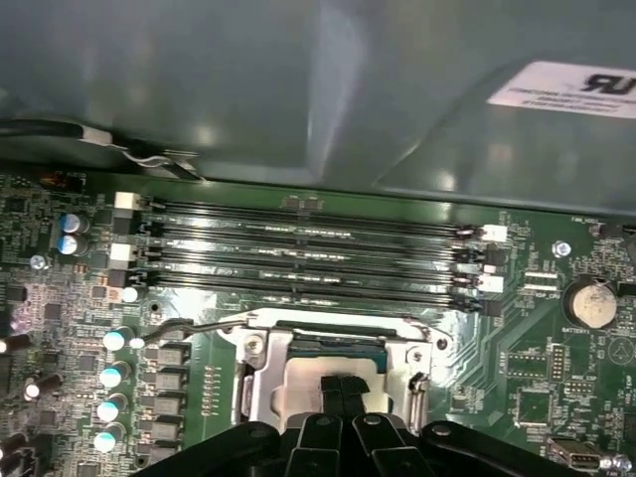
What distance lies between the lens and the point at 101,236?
0.554 ft

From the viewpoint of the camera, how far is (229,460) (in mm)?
93

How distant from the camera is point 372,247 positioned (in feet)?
0.565

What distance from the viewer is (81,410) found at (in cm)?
16.7

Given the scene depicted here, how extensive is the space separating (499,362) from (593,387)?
0.151ft

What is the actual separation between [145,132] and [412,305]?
4.93 inches

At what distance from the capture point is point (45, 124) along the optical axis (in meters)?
0.114

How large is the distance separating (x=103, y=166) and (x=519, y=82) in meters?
0.157

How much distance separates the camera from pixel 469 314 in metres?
0.175

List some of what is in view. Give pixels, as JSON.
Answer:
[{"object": "thin wire lever", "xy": [198, 325]}]

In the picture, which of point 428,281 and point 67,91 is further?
point 428,281

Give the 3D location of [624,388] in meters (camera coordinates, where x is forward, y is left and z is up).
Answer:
(0.179, -0.141, -0.066)

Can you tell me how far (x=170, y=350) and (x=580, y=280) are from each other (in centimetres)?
18.2

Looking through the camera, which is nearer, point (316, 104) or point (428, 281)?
point (316, 104)

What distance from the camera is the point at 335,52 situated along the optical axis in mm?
66

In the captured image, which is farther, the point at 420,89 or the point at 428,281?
the point at 428,281

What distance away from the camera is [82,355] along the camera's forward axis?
0.166 m

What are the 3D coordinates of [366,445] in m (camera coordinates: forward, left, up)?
(0.100, -0.013, -0.052)
